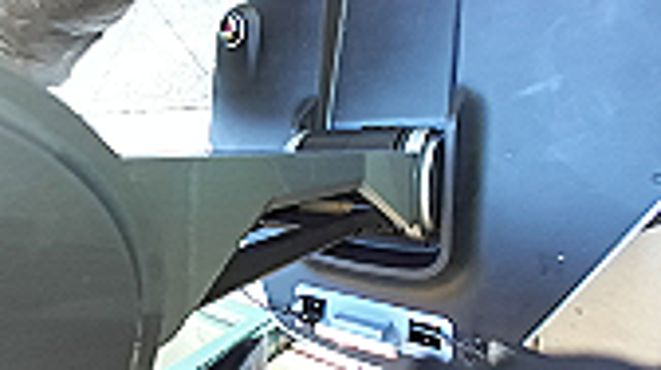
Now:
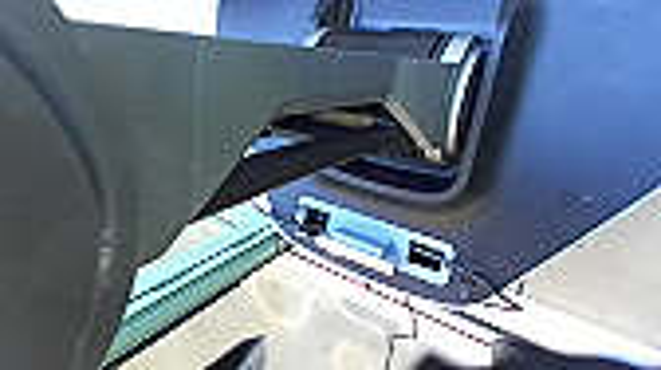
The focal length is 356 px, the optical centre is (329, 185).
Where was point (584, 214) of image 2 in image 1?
[563, 273]
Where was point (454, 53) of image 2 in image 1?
[415, 143]
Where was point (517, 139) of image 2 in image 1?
[486, 211]
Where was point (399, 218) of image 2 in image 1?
[391, 297]
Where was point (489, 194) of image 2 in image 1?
[473, 265]
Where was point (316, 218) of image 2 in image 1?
[312, 305]
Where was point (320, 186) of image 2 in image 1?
[314, 273]
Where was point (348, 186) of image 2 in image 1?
[337, 269]
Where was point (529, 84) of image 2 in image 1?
[486, 163]
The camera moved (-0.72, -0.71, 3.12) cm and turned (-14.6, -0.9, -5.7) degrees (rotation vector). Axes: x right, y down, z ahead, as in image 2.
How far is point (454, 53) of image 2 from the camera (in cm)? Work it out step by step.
In image 1: (415, 143)
Lens distortion: small
Without the rotation = (415, 143) rotated by (14.6, 0.9, 5.7) degrees = (435, 56)
Disparity in x = 435 - 454 = -19 px
Pixels from centre = 435 - 329 = 106 px
Depth = (focal length * move right - pixels from centre * move ahead) / disparity = (356 * (-0.72) - 106 * 3.12) / (-19) = (-256.32 - 330.72) / (-19) = -587.04 / (-19) = 30.9 cm
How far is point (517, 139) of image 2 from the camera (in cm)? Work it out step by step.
In image 1: (486, 211)
Lens distortion: small
Without the rotation = (486, 211) rotated by (14.6, 0.9, 5.7) degrees = (495, 136)
Disparity in x = 495 - 517 = -22 px
Pixels from centre = 495 - 329 = 166 px
Depth = (focal length * move right - pixels from centre * move ahead) / disparity = (356 * (-0.72) - 166 * 3.12) / (-22) = (-256.32 - 517.92) / (-22) = -774.24 / (-22) = 35.2 cm
